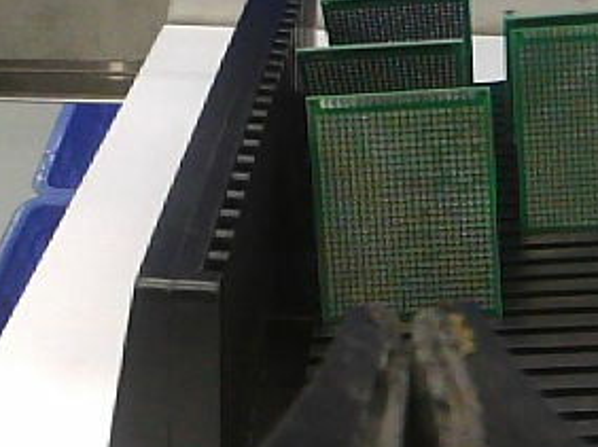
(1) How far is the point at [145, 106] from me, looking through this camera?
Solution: Approx. 526 mm.
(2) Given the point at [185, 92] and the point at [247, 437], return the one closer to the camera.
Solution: The point at [247, 437].
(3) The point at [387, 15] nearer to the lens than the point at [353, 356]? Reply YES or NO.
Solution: NO.
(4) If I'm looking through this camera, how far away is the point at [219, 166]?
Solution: Approx. 299 mm.
